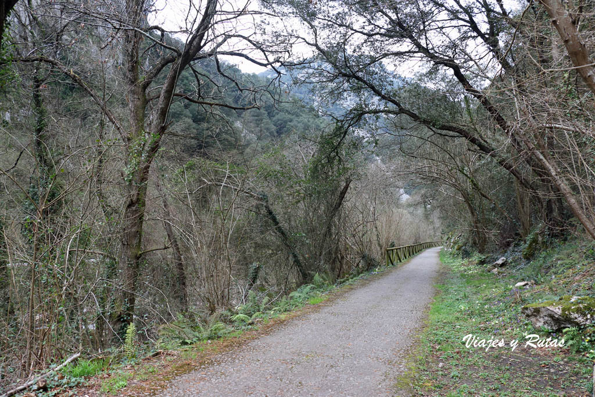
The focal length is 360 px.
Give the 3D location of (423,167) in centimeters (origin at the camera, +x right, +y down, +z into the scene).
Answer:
(465, -114, 1314)

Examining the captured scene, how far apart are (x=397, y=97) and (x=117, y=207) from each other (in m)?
8.04

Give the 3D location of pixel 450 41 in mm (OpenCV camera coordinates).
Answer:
(4052, -4167, 9438)

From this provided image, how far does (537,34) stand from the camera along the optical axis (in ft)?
14.7

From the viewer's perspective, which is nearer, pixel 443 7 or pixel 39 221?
pixel 39 221

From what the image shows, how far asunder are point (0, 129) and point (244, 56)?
5251 mm

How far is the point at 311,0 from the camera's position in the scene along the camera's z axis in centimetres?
907

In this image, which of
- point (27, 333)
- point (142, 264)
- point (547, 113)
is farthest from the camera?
point (142, 264)

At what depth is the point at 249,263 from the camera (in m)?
9.62

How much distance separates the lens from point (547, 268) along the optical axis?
8172 mm

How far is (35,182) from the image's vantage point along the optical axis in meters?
7.10

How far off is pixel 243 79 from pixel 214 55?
2332 millimetres

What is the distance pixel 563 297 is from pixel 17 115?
1097 cm

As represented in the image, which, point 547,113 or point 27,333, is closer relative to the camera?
point 27,333

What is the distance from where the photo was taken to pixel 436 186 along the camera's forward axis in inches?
753

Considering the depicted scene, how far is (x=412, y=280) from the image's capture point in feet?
37.1

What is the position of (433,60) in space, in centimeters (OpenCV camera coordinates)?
(351, -358, 920)

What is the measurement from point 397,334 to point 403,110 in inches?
276

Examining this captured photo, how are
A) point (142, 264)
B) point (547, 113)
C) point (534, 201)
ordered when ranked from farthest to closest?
point (534, 201)
point (142, 264)
point (547, 113)

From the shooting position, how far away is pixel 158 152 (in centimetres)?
770

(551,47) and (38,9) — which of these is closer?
(551,47)

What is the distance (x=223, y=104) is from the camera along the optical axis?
27.7 feet

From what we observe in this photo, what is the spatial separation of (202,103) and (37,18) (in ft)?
11.3
